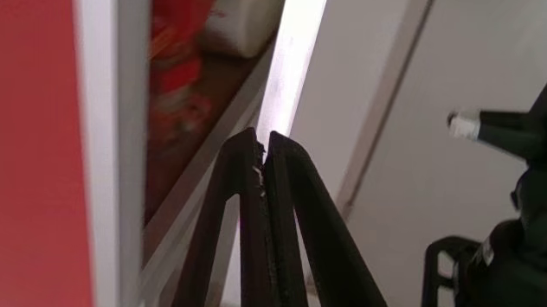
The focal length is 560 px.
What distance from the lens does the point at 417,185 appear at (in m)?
1.182

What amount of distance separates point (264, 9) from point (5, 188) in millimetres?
399

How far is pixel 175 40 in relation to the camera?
533mm

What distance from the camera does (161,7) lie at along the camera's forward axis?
51.2cm

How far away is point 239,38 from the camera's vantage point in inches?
26.54

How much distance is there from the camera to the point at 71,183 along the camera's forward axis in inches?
14.45

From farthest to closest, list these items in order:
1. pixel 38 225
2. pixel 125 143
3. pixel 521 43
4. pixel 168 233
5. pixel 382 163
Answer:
pixel 382 163 > pixel 521 43 > pixel 168 233 > pixel 38 225 > pixel 125 143

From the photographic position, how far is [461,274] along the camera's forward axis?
593mm

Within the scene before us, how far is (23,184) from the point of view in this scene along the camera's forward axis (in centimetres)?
38.2

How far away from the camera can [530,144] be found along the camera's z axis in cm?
46.3

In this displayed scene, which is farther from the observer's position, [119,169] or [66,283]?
[66,283]

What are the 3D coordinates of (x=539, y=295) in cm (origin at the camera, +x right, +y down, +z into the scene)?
(24.4, 13.2, 54.5)

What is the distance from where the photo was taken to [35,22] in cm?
29.9

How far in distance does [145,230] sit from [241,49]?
285 mm

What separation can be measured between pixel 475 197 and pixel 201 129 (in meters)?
0.753

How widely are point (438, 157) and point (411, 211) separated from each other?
0.137 meters

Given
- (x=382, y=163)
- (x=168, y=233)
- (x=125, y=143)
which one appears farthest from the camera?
(x=382, y=163)

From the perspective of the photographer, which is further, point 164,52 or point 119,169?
point 164,52

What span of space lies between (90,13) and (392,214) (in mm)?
1025

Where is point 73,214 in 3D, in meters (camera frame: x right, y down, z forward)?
(-0.142, 0.043, 0.385)

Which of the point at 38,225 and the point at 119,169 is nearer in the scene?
the point at 119,169

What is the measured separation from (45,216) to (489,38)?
0.841 metres

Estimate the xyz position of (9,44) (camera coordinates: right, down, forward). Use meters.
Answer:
(-0.153, -0.063, 0.313)
